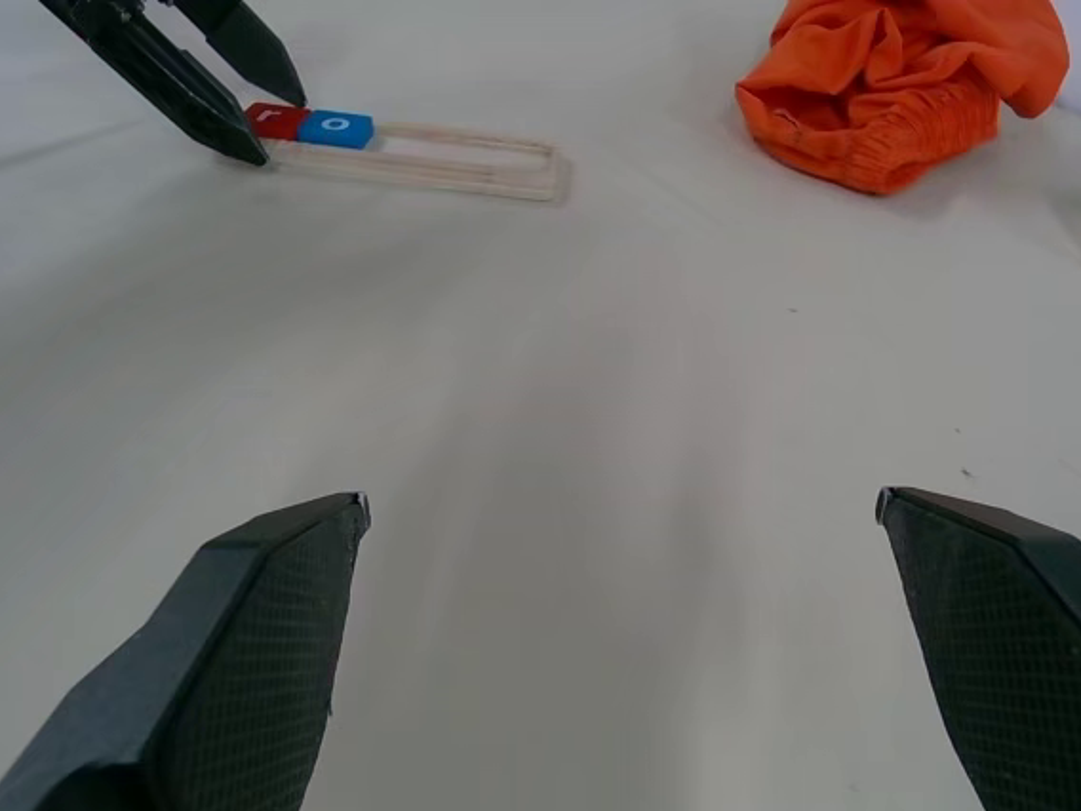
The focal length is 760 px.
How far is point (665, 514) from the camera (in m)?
0.25
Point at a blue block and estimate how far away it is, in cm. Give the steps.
Pixel: (328, 128)
Endpoints: (302, 125), (374, 133)
Span in pixels = √((374 − 302)² + (133 − 125)²) = 72 px
Actual span ≈ 3.4 cm
Depth = focal length × actual span / span in pixels = 760 × 3.4 / 72 = 35.9 cm
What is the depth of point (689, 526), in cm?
24.9
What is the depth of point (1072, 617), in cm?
6.5
